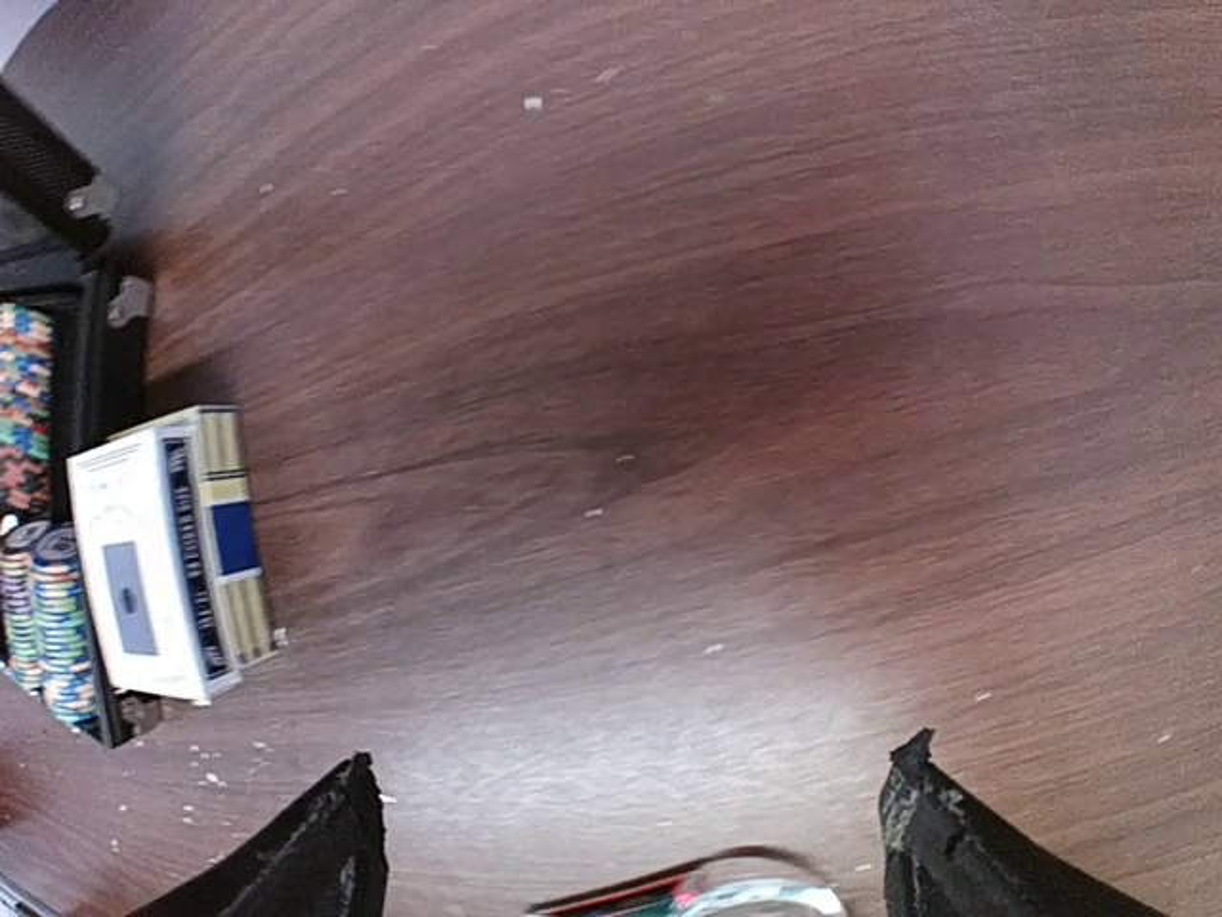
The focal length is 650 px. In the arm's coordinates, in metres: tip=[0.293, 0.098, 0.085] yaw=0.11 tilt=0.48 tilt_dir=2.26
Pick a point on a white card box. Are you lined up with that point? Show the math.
White card box: at (163, 639)
Going straight down, the gripper lands at: (709, 656)
Error right in the image ≈ -0.168 m
Error up in the image ≈ -0.004 m
Image right, in the arm's axes = (cos(yaw), sin(yaw)) = (cos(0.11), sin(0.11)) = (0.994, 0.110)
Image up, in the arm's axes = (-sin(yaw), cos(yaw)) = (-0.110, 0.994)
Move = error right × image right + error up × image up = -0.168 × (0.994, 0.110) + (-0.004) × (-0.110, 0.994) = (-0.167, -0.022) m
New position = tip + move = (0.293, 0.098) + (-0.167, -0.022) = (0.126, 0.076) m
Distance to move = √((-0.167)² + (-0.022)²) = 0.168 m
Lined up (within 0.02 m)? 0.168 ≥ 0.02, so no
